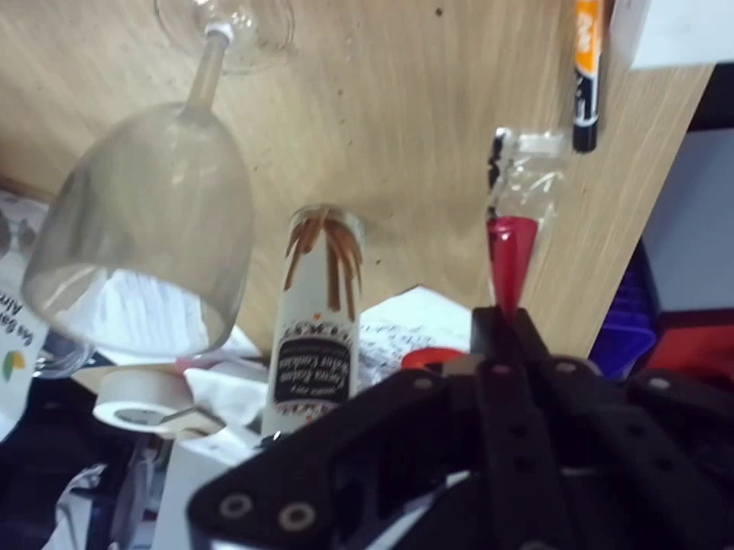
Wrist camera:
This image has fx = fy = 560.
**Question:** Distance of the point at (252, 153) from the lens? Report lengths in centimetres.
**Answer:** 45.4 cm, roughly.

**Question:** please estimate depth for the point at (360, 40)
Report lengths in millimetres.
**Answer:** Close to 363 mm.

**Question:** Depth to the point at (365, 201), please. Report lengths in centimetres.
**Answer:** 49.7 cm.

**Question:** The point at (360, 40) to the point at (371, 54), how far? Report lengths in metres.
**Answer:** Somewhere around 0.012 m.

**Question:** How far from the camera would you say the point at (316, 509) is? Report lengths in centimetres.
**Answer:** About 8.7 cm from the camera.

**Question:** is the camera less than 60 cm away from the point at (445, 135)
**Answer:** Yes

